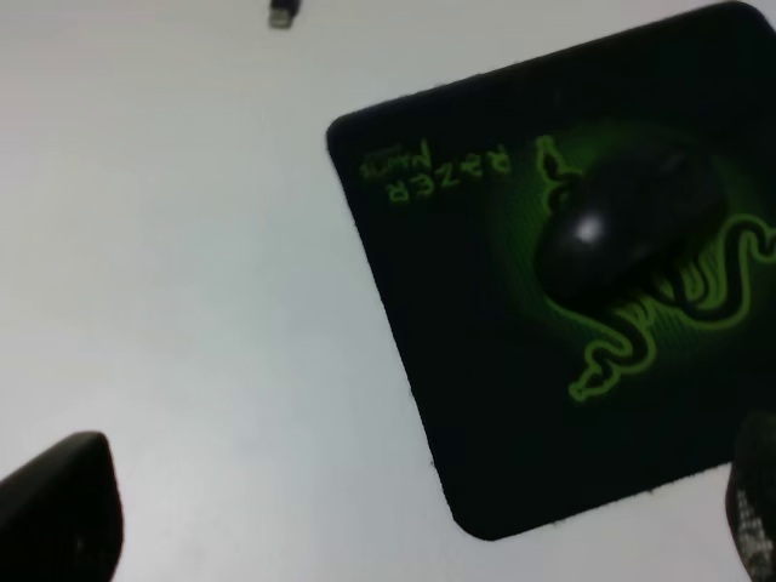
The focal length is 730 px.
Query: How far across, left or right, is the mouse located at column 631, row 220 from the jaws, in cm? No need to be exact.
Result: 11 to the right
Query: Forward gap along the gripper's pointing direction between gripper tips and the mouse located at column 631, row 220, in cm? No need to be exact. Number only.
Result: 23
